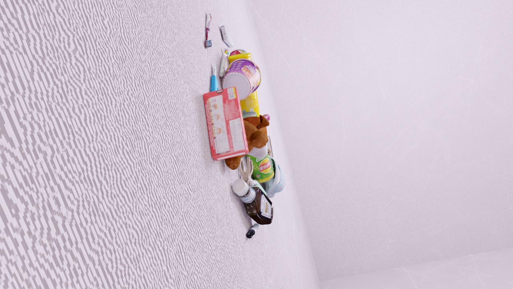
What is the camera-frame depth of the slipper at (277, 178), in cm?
129.8
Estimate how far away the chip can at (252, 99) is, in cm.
115.4
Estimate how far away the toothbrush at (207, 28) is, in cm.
100.0
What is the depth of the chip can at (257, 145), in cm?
113.1
